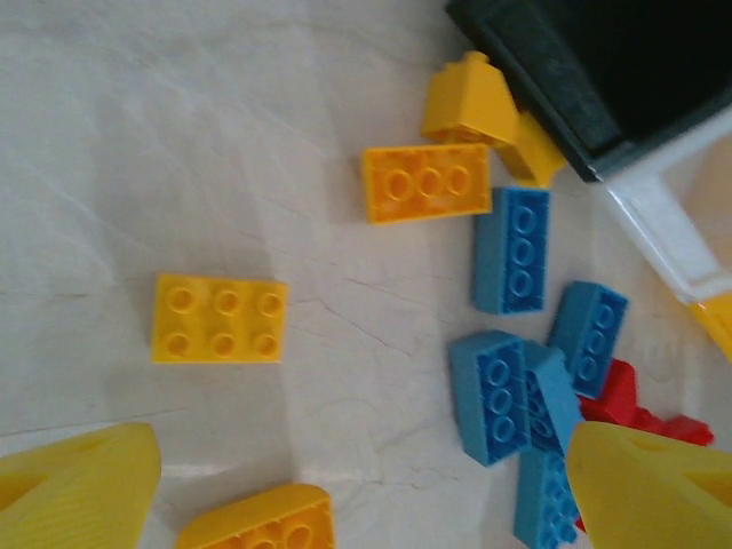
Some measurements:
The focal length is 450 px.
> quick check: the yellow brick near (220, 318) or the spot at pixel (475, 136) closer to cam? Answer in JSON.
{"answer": "yellow brick near (220, 318)"}
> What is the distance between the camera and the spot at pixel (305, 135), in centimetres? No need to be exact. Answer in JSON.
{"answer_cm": 19}
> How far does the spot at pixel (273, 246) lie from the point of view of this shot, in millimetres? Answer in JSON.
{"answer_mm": 193}
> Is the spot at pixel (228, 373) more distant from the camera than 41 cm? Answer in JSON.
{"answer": false}
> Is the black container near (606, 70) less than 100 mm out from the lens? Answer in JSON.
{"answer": false}
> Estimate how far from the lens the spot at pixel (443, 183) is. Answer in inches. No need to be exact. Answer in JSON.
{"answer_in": 8}
